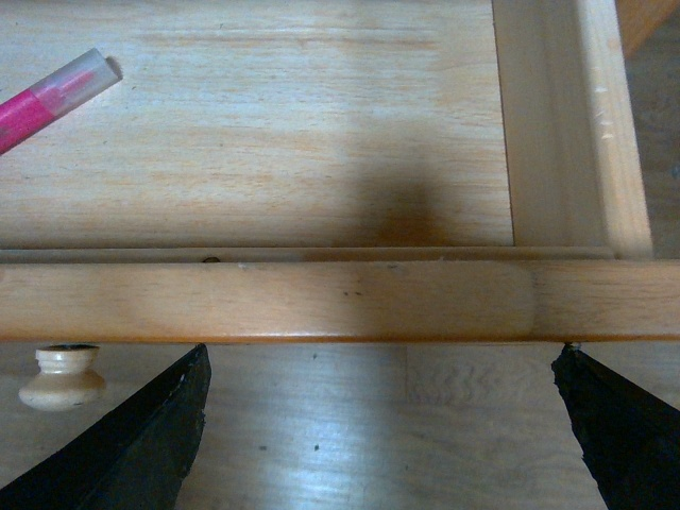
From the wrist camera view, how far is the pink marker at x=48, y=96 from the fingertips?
approx. 8.2 inches
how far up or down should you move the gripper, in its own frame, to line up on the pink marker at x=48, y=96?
up: 1.5 inches
